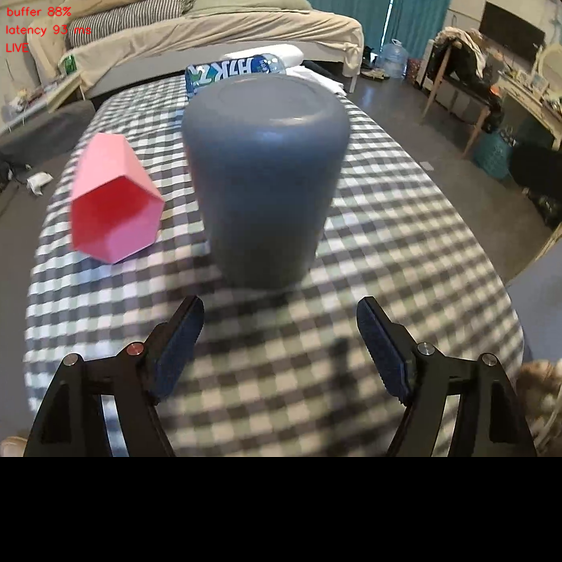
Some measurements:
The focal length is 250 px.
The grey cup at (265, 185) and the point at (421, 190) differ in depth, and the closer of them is the grey cup at (265, 185).
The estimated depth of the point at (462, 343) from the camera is 0.122 m.
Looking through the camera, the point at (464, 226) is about 0.187 m away.
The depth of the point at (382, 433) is 0.091 m.
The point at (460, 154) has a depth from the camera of 1.308 m.
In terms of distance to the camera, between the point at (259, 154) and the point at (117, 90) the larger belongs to the point at (117, 90).
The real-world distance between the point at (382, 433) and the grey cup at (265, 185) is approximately 0.140 m.
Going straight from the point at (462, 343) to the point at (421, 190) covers 0.149 m.
